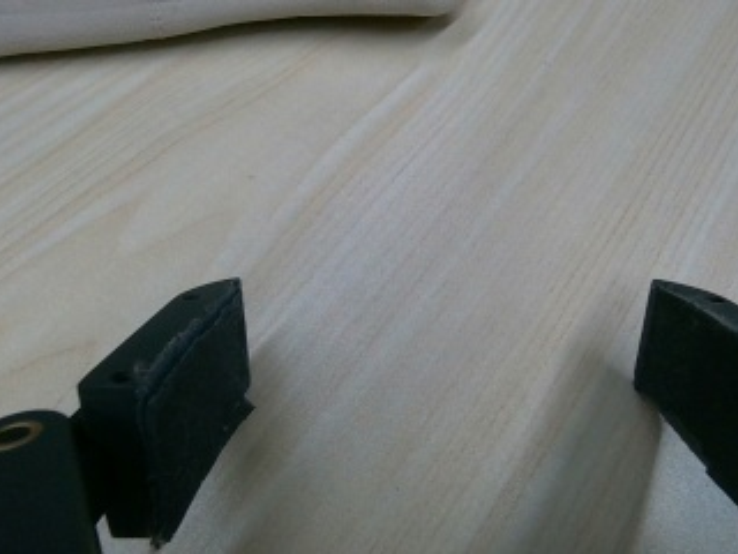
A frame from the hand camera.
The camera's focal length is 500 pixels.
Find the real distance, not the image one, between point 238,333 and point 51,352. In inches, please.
Approximately 2.1 inches

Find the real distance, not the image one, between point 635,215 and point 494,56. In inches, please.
Approximately 2.6 inches

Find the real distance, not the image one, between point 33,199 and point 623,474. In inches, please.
Approximately 5.9 inches

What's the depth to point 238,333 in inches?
Approximately 3.4 inches

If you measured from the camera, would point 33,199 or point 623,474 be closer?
Point 623,474

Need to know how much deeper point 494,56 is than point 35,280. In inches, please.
Approximately 1.2 inches

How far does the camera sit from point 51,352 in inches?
Approximately 4.4 inches

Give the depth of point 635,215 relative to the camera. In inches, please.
Approximately 4.8 inches

